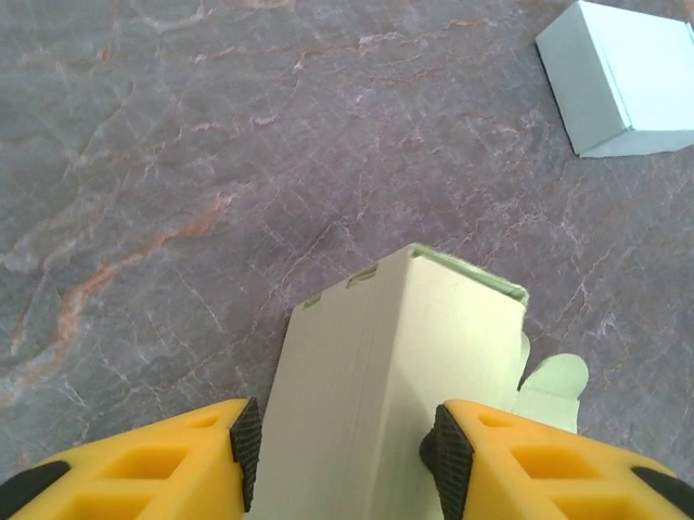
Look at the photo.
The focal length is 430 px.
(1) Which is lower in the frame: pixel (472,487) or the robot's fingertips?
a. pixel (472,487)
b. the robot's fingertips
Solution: a
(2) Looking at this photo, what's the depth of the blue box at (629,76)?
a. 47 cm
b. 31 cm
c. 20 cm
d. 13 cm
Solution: b
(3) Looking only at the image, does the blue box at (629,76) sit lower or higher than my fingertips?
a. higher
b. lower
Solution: a
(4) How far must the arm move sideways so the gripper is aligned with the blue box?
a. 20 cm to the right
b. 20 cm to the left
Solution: a
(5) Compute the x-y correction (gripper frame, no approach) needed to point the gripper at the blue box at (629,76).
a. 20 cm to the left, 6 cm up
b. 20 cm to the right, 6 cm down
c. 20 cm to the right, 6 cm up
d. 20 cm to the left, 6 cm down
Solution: c
